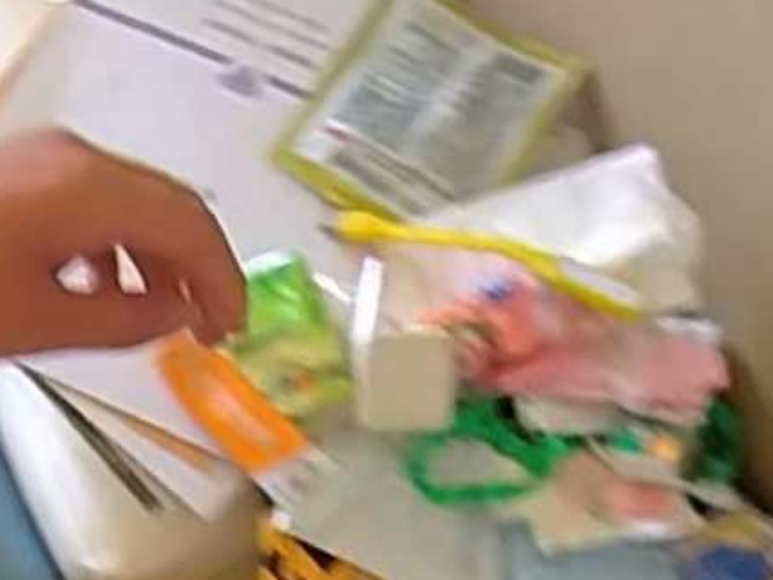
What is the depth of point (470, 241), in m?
0.577
